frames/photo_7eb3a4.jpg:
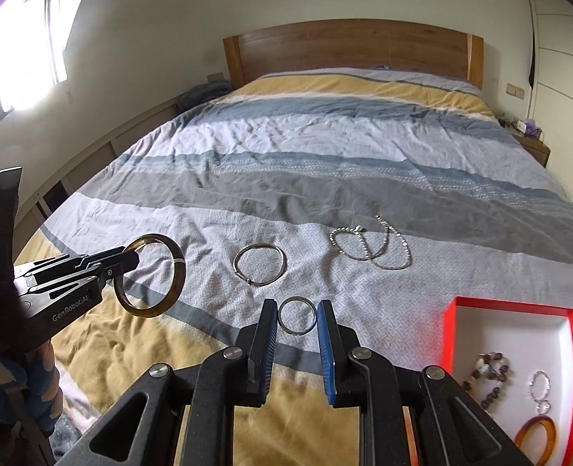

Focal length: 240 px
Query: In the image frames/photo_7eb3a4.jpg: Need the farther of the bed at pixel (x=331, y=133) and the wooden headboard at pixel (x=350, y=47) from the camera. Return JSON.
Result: {"answer": "wooden headboard"}
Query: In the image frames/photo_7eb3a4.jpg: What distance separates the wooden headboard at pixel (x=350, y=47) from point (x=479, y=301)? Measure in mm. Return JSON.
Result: {"answer_mm": 1682}
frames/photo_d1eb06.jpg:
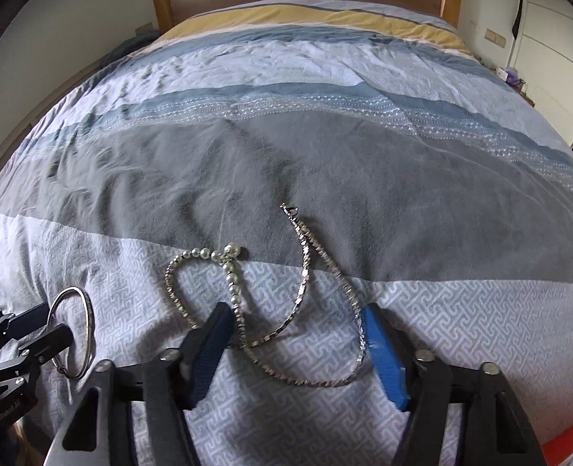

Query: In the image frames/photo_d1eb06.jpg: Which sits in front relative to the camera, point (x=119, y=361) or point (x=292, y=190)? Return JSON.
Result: {"answer": "point (x=119, y=361)"}
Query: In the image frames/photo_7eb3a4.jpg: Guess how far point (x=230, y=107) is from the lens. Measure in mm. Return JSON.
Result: {"answer_mm": 1152}
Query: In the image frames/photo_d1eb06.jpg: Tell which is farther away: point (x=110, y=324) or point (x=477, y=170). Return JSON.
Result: {"answer": "point (x=477, y=170)"}
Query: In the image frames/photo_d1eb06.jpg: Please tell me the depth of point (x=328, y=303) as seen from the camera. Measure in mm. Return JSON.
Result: {"answer_mm": 107}
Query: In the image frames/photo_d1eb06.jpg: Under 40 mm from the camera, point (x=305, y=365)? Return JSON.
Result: {"answer": false}
